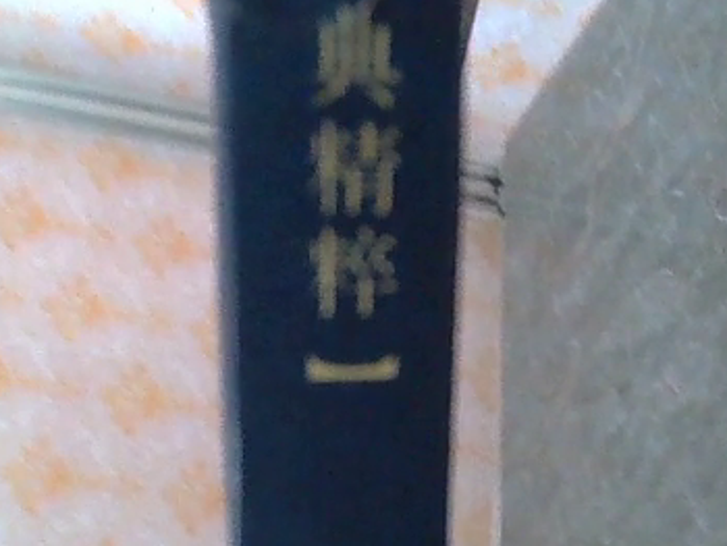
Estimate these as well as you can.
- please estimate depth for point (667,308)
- Close to 0.426 m.
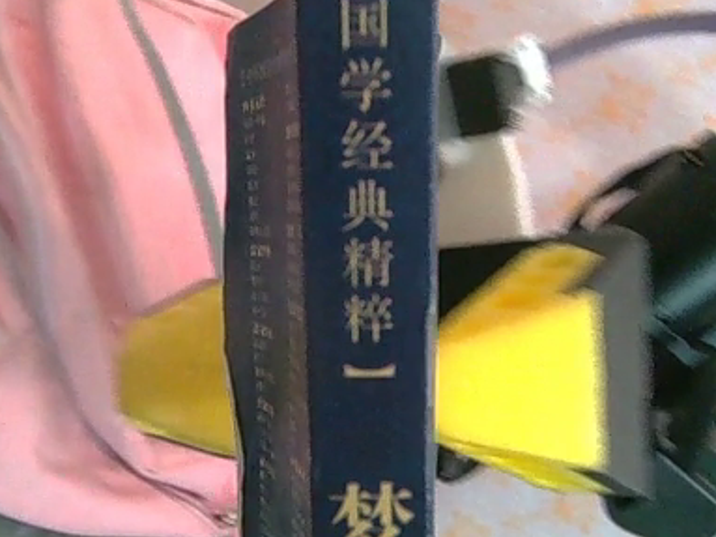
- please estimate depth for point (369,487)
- Close to 0.052 m.
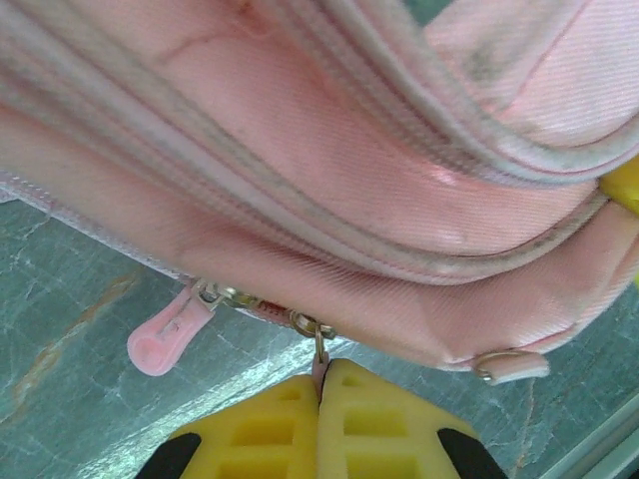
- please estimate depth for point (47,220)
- Close to 0.130 m.
